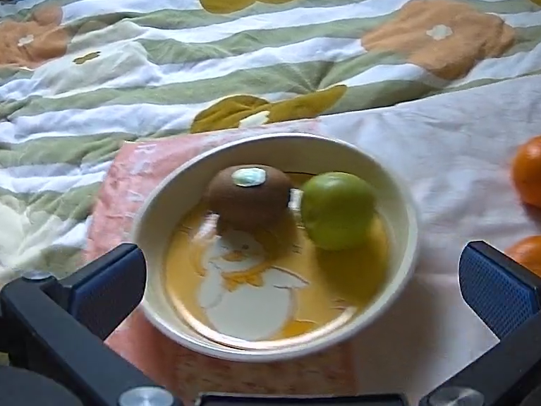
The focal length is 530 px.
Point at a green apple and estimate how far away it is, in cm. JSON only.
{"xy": [340, 210], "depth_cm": 33.2}
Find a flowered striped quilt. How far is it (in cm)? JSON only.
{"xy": [172, 62], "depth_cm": 99.1}
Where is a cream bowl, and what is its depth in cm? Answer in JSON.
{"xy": [400, 204], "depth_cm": 35.2}
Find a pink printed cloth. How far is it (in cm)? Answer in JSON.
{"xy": [123, 196], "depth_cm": 41.8}
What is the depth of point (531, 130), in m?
0.435
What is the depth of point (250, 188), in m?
0.366
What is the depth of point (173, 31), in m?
1.070
